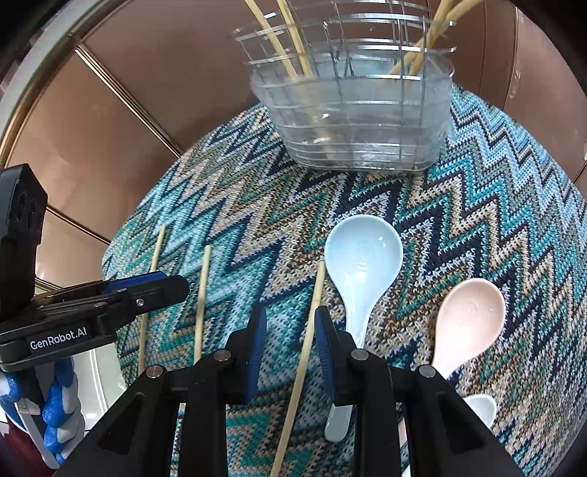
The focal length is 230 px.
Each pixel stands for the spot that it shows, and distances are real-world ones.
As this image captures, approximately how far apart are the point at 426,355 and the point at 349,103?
166mm

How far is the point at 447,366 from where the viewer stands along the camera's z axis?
0.103 metres

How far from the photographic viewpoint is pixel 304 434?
11.8cm

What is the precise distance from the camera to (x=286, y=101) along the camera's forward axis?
123 mm

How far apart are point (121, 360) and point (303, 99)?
0.313 metres

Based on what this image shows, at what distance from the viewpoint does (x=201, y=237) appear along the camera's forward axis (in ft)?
0.673

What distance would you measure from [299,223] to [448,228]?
119 millimetres

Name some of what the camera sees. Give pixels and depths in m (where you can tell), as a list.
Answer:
- white spoon [481, 407]
- clear holder [352, 121]
- pink spoon [469, 312]: 0.101 m
- light blue spoon [361, 257]: 0.138 m

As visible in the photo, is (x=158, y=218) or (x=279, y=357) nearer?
(x=279, y=357)

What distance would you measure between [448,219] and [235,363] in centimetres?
17.0

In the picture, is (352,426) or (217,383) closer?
(217,383)

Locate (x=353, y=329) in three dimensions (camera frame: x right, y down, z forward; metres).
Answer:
(0.039, 0.045, 0.131)

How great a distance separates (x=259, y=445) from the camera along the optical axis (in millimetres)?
122

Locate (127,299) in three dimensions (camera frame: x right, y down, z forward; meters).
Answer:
(-0.090, 0.024, 0.099)

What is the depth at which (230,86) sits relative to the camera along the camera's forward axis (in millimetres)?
254

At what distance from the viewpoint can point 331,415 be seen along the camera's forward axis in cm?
11.4

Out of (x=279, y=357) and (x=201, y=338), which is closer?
(x=279, y=357)

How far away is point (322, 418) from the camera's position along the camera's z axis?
12.0 centimetres
